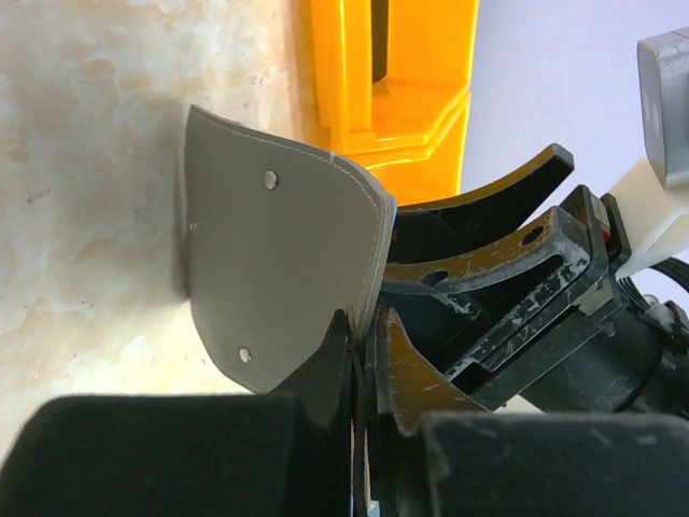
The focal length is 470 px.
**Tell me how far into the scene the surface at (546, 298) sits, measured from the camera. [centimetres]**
14.0 cm

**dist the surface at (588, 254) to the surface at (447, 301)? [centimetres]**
4.6 cm

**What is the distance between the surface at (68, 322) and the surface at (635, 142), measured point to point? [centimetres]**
80.3 cm

